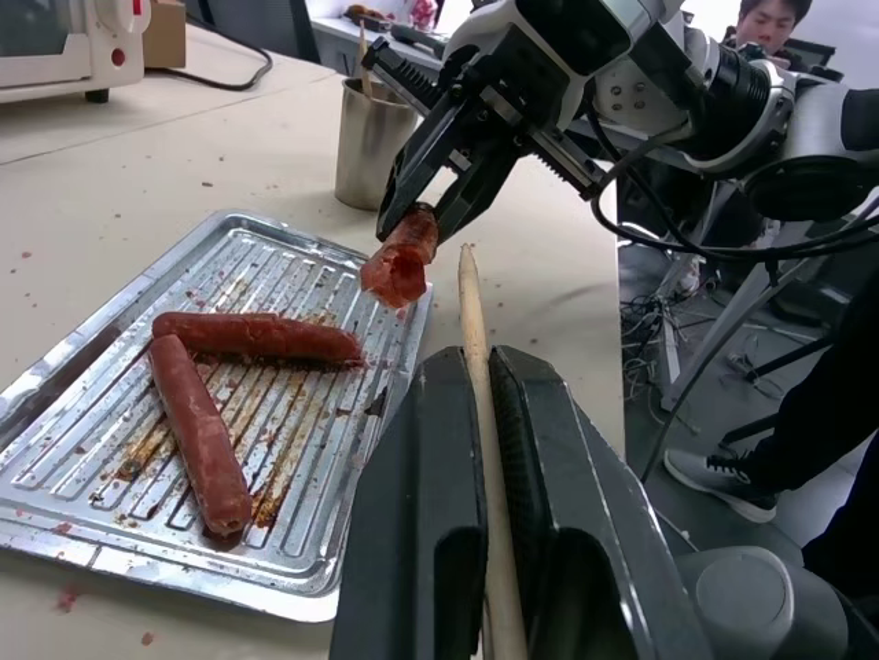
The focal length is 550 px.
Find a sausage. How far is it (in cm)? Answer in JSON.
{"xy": [214, 473], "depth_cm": 18.3}
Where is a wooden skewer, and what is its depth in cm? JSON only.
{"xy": [501, 583], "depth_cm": 6.7}
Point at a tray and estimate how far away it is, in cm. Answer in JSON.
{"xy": [96, 495], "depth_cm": 17.9}
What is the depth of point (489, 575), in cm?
6.7
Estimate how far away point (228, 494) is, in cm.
17.8
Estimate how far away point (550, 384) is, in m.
0.079
